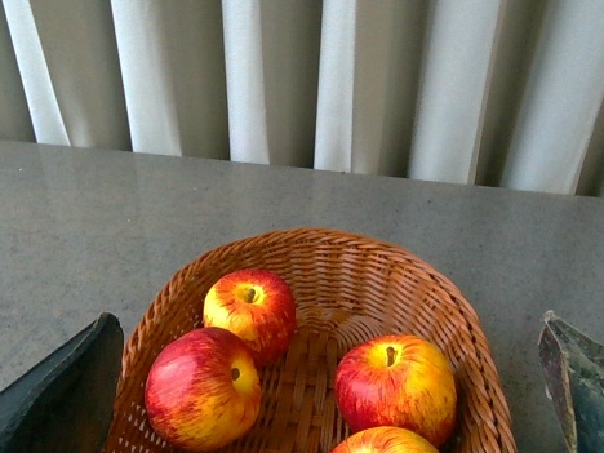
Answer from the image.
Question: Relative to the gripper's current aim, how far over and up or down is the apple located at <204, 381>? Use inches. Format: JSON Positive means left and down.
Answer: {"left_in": 2, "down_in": 6}

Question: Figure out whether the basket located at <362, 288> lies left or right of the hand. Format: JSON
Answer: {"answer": "right"}

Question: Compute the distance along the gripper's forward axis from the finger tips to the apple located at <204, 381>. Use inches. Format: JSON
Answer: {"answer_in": 5}

